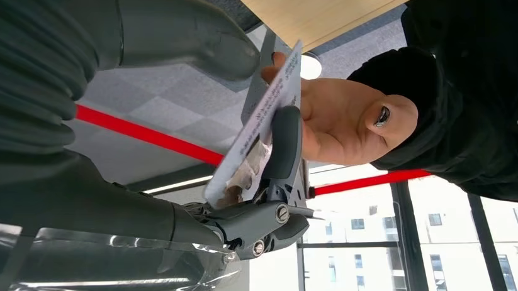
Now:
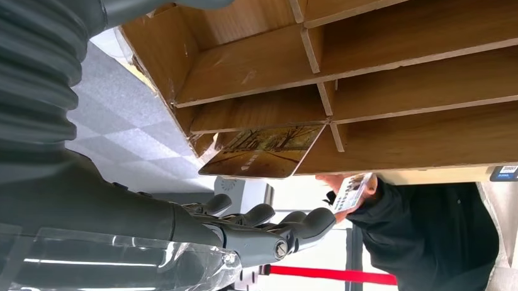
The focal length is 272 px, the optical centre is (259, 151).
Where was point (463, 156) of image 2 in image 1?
out of view
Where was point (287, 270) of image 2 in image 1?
[332, 188]
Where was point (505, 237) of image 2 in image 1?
out of view
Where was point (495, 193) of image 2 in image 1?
out of view
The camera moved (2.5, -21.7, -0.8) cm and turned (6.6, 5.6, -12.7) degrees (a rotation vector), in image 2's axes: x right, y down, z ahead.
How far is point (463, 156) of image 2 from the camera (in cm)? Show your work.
In image 1: out of view, so can't triangulate
Depth: about 13.5 cm
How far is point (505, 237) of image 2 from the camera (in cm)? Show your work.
In image 1: out of view, so can't triangulate
Depth: about 57.4 cm
